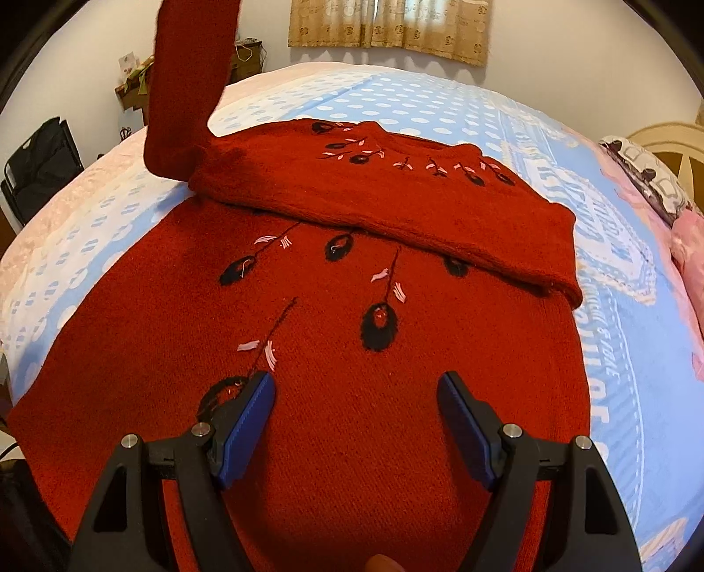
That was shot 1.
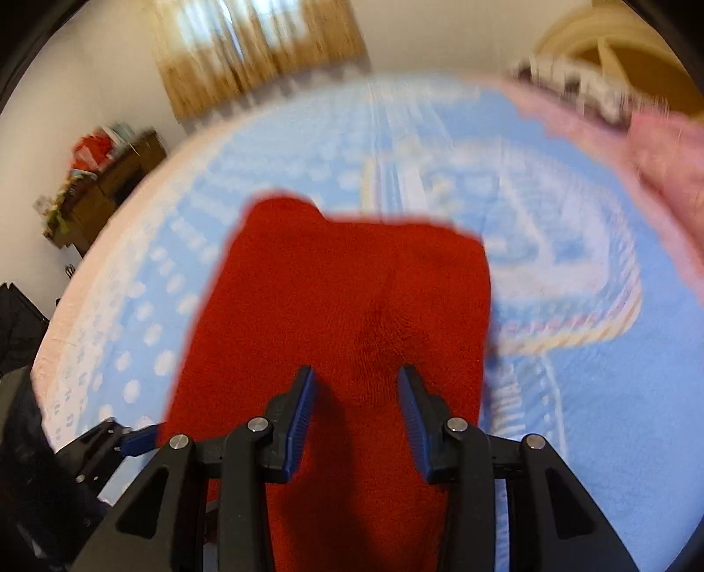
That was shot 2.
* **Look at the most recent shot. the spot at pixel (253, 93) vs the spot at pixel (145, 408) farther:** the spot at pixel (253, 93)
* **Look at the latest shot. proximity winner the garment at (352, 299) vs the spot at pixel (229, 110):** the garment at (352, 299)
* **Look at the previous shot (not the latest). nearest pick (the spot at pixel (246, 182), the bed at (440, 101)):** the spot at pixel (246, 182)
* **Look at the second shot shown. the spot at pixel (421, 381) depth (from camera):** 4.0 inches
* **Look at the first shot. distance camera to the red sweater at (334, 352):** 5.1 inches
